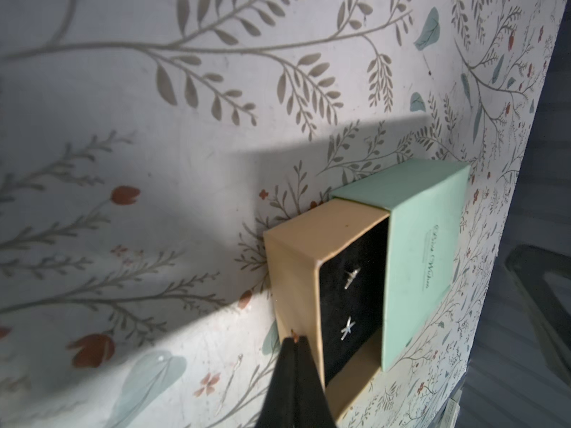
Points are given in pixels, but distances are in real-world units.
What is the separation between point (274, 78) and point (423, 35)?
11.5cm

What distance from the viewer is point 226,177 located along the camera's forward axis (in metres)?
0.09

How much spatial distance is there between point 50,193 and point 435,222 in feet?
0.50

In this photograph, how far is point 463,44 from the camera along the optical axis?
17.6 centimetres

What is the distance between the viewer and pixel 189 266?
3.48 inches

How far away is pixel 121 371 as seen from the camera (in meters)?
0.08

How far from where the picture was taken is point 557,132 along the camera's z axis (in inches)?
14.89

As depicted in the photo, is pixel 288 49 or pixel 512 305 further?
pixel 512 305

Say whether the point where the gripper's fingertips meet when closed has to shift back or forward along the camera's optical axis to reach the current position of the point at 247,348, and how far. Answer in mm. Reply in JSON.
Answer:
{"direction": "forward", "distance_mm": 19}

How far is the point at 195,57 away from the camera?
0.07 m

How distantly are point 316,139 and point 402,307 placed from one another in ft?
0.30

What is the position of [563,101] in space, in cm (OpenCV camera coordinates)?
(44.4, -16.9, 36.9)

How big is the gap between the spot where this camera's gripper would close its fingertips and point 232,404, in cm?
5.1

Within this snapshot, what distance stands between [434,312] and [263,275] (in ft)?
0.88

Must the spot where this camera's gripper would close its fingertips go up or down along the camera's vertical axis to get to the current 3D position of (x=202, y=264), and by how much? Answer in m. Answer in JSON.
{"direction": "up", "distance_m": 0.033}

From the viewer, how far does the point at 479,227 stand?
0.32 metres

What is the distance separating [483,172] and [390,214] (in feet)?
0.86

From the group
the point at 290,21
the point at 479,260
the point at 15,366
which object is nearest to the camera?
the point at 15,366

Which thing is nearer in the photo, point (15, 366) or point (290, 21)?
point (15, 366)

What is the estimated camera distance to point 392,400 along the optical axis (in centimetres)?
26.1

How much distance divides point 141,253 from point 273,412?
0.06 metres

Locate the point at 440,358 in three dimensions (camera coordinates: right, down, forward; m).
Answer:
(0.230, 0.202, 0.349)

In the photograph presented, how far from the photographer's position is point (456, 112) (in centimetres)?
19.6

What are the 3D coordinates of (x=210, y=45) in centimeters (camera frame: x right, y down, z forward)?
(-2.3, -4.9, 7.6)

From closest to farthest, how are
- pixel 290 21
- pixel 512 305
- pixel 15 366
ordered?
1. pixel 15 366
2. pixel 290 21
3. pixel 512 305

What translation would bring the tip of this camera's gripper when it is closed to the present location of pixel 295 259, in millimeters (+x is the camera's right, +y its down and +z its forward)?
(1, -35, -9)

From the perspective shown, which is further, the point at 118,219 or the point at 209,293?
the point at 209,293
